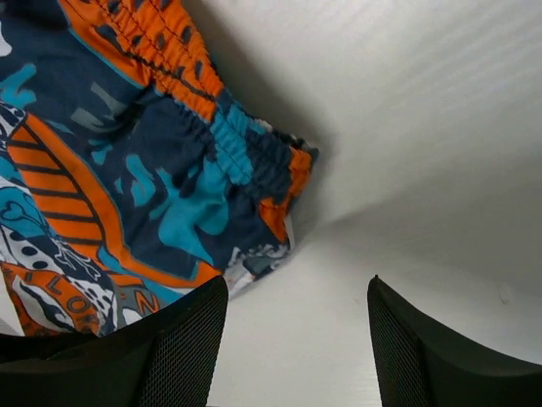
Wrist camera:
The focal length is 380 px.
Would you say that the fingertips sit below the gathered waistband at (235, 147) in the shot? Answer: Yes.
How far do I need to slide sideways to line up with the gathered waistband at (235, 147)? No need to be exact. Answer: Left: 2 cm.
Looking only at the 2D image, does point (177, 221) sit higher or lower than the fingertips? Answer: Higher.
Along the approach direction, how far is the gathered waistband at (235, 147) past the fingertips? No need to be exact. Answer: About 3 cm.
